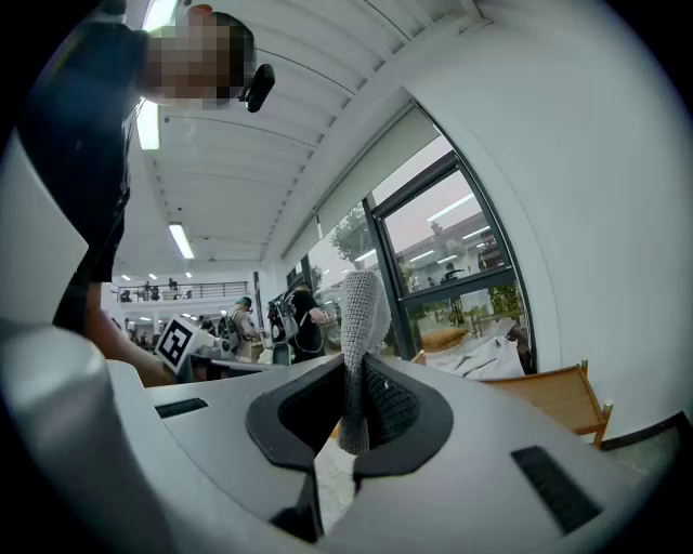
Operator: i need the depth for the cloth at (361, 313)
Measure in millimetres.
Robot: 102 mm
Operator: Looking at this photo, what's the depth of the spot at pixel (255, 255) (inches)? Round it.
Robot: 144 in
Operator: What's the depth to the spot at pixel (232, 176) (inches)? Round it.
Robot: 62 in
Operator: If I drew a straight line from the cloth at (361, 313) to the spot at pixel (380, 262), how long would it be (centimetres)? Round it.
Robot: 133 cm
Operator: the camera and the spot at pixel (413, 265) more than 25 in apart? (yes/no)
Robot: Yes
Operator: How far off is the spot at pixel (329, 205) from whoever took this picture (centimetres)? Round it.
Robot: 194 cm
